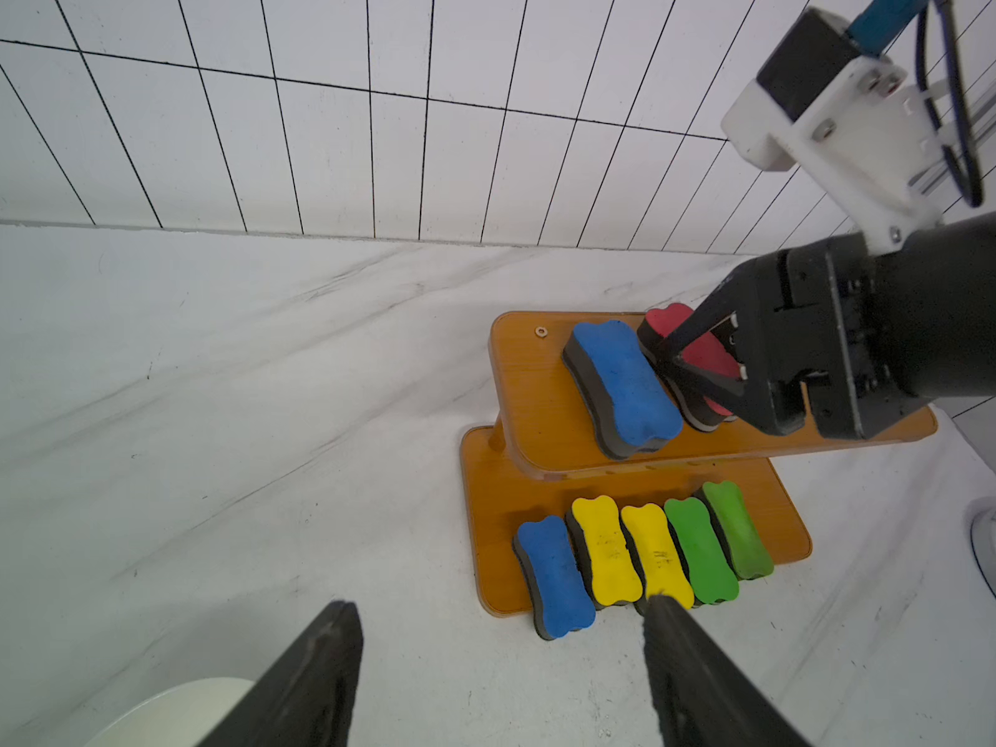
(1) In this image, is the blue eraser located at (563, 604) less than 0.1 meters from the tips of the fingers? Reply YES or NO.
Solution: NO.
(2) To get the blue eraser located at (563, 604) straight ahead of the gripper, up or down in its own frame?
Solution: Down.
